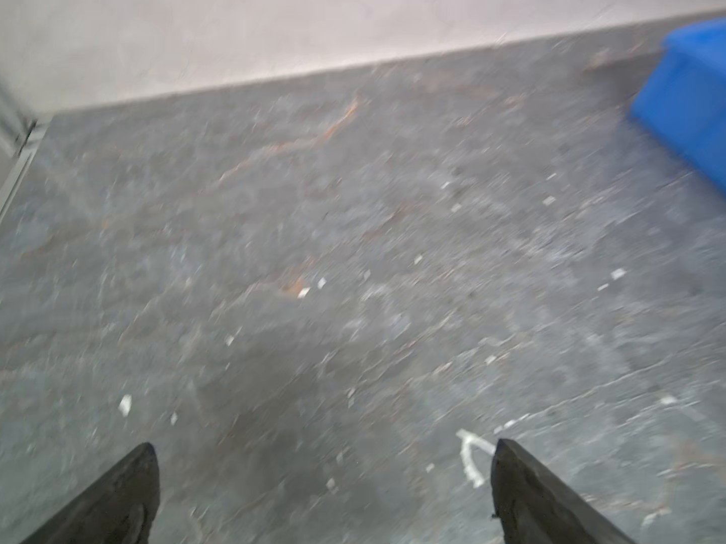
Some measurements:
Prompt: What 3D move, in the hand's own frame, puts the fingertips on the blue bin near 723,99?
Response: 0.292 m to the right, 0.086 m up and 0.206 m forward

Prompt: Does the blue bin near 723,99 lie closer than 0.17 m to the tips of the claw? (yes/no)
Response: no

